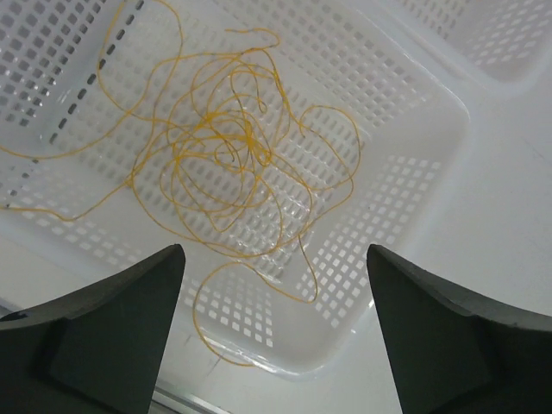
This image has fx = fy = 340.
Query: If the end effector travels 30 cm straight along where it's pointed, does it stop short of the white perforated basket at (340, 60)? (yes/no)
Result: No.
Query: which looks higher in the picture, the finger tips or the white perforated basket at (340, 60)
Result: The white perforated basket at (340, 60).
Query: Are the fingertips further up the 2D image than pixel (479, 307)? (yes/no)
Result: Yes.
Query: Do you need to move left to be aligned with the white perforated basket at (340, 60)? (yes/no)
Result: No.
